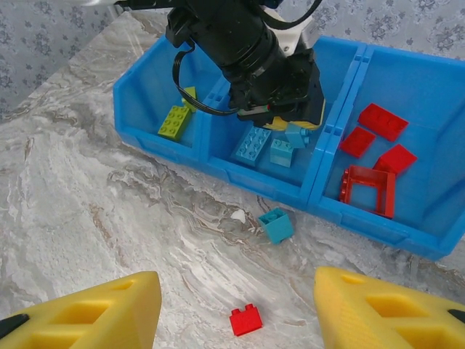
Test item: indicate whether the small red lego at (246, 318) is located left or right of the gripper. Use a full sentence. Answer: For alignment with the small red lego at (246, 318), the direction of travel is right.
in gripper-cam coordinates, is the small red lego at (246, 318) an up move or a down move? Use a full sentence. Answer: In the wrist camera frame, the gripper points at the small red lego at (246, 318) by going down.
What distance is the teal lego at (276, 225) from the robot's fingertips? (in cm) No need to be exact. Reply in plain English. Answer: Straight-line range from the fingertips to the teal lego at (276, 225): 27 centimeters.
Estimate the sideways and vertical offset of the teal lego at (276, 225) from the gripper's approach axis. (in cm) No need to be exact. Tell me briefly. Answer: It's 5 centimeters to the right and 14 centimeters down.
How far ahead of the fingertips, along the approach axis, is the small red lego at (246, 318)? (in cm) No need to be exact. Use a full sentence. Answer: Along the tool axis, the small red lego at (246, 318) sits beyond the tool tip by 14 centimeters.
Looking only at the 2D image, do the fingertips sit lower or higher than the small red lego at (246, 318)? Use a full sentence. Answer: The fingertips are higher in the 2D image.
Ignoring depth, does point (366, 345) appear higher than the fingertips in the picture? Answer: No.
